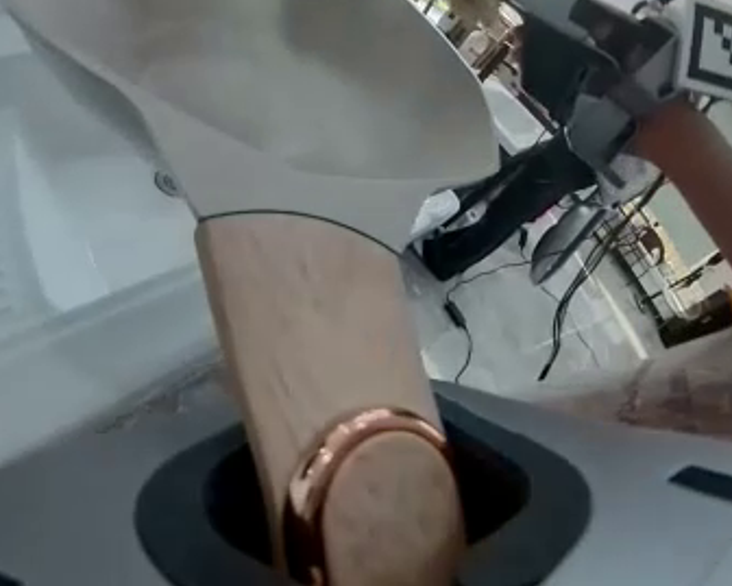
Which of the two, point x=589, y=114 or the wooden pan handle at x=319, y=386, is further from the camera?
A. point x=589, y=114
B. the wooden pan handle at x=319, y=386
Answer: A
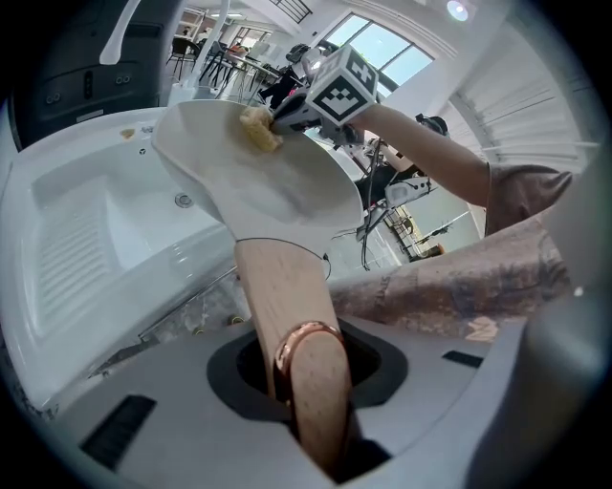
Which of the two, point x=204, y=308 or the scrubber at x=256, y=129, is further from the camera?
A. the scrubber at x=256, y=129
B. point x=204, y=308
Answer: B
